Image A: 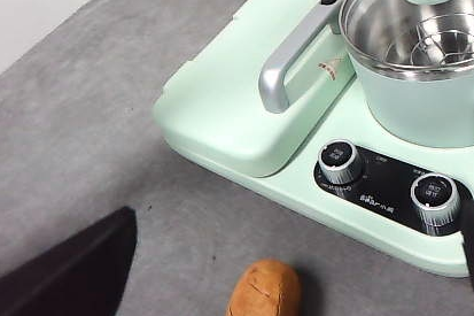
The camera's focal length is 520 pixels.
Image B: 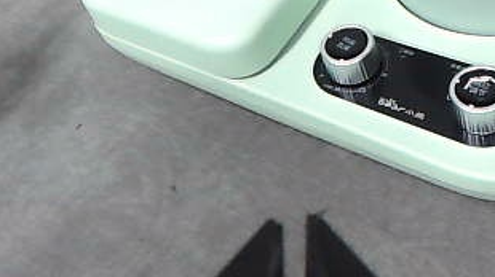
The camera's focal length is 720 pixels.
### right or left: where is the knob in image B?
right

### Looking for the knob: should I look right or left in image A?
right

